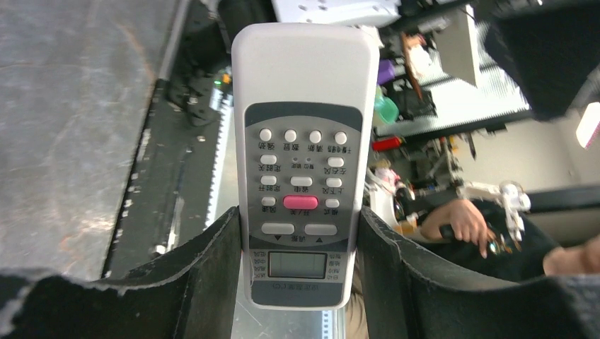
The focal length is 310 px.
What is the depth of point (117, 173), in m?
0.328
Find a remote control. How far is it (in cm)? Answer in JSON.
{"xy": [305, 70], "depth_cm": 10.8}
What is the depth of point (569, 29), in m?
0.148
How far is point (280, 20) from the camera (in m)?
0.385
